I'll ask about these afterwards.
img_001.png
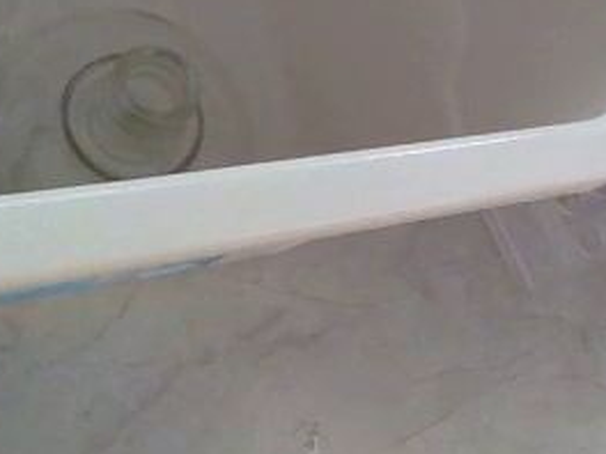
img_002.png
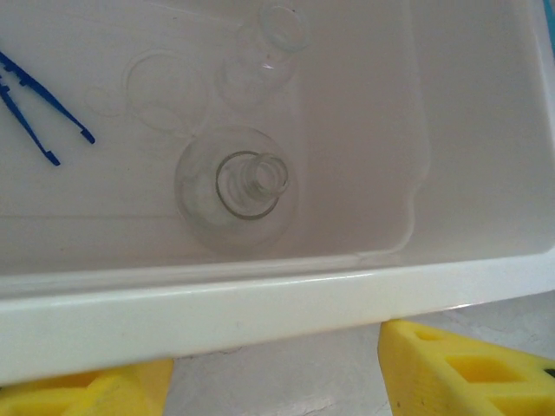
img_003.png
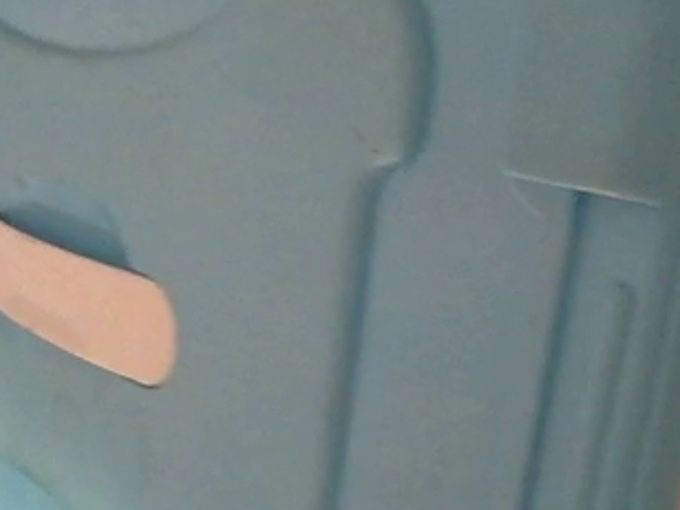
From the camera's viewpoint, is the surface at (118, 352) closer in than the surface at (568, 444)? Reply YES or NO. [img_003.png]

NO

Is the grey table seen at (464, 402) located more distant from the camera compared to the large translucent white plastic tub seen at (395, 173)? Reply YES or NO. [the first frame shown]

YES

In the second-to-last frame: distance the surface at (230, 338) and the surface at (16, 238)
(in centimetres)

Around 18.5 cm, point to point.

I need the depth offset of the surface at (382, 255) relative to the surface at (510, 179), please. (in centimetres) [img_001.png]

Around 18.1 cm deeper.

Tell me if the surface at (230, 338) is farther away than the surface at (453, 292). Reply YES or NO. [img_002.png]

NO

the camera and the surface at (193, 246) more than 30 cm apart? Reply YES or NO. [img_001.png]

NO

